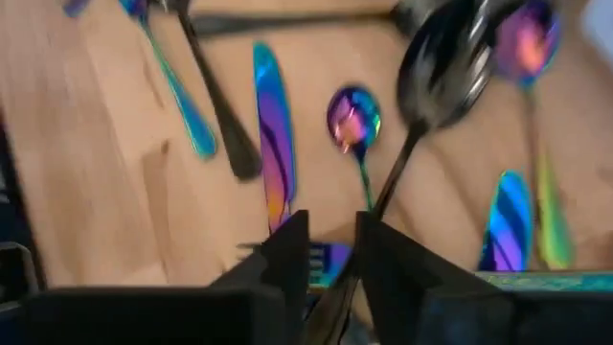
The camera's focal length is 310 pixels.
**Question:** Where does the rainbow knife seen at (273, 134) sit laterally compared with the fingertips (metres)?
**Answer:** left: 0.030

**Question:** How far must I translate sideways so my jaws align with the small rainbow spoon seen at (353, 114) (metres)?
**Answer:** right: 0.018

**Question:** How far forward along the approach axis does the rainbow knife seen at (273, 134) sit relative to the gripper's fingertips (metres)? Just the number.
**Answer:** 0.093

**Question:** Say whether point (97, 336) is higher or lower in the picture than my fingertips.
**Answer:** Lower

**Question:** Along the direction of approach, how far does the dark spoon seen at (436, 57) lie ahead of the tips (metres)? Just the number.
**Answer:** 0.057

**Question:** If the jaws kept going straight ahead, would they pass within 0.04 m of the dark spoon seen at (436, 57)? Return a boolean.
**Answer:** False

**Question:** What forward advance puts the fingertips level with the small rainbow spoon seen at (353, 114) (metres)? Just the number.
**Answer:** 0.083

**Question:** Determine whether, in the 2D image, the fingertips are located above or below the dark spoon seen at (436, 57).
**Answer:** Below

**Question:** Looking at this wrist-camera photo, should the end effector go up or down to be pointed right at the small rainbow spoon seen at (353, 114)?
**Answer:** up

